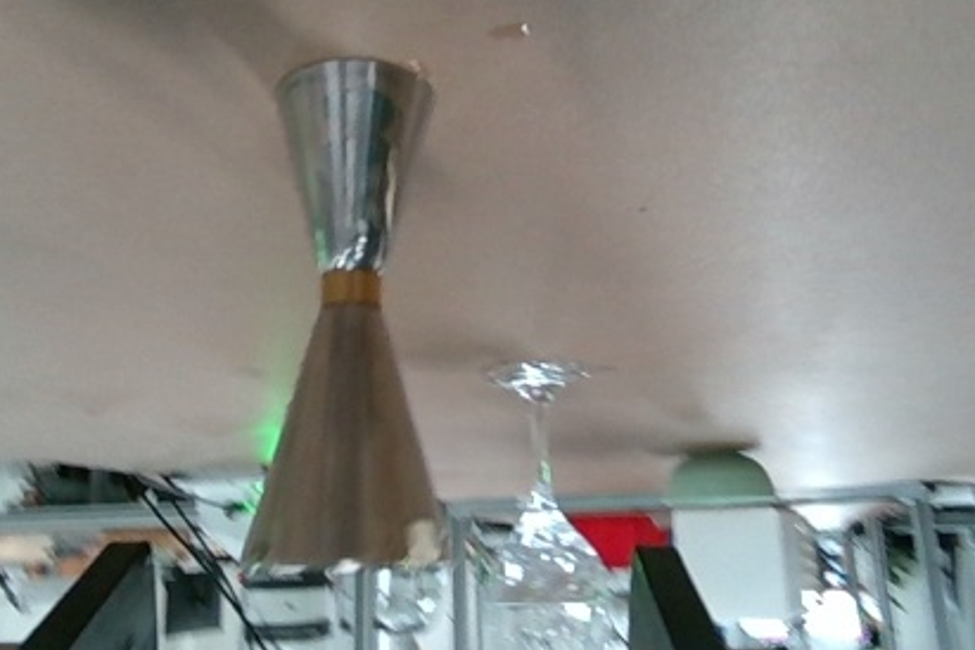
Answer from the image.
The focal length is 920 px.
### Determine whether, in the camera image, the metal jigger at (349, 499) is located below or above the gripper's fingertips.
Above.

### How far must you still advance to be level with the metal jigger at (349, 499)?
2.2 cm.

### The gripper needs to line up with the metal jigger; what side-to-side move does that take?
1.0 cm to the left.

